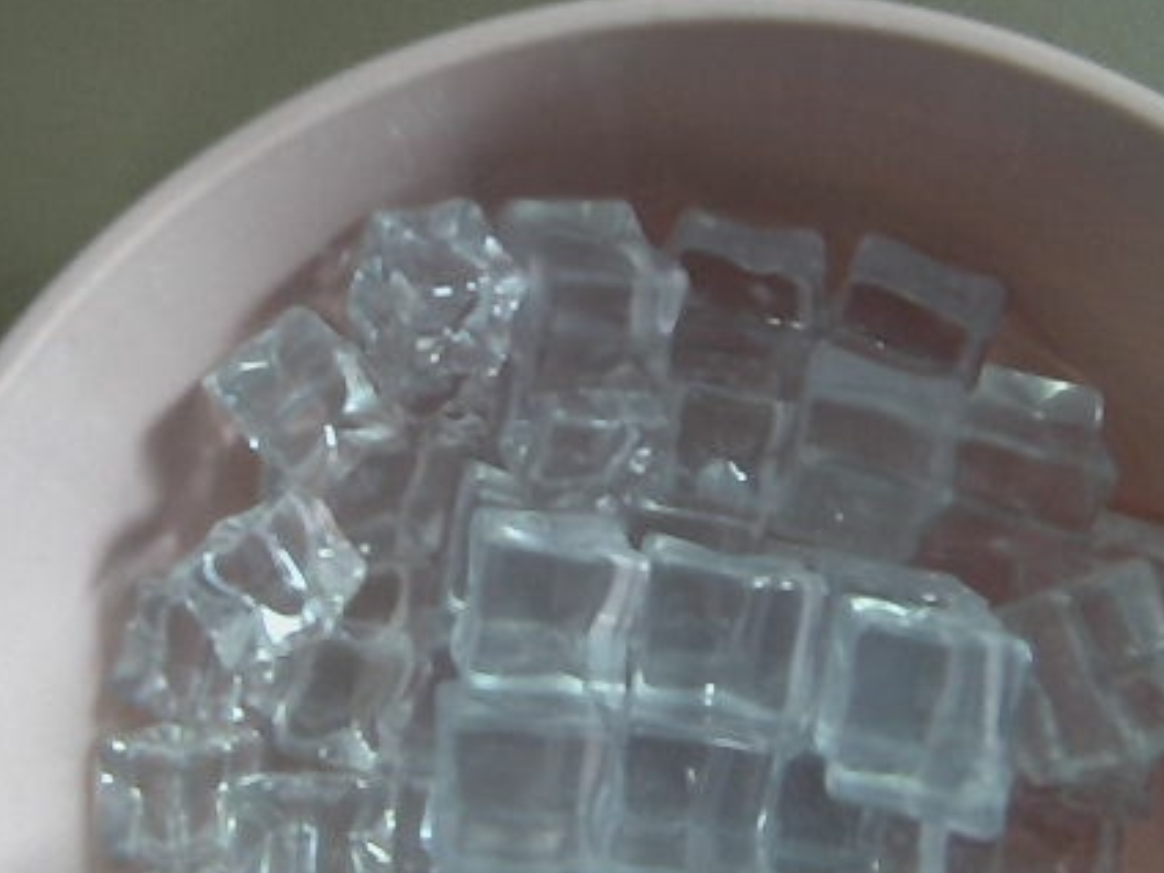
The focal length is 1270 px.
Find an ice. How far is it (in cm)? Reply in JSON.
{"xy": [163, 778], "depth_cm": 18.7}
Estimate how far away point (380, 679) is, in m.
0.18
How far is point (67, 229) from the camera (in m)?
0.23
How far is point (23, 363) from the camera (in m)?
0.14
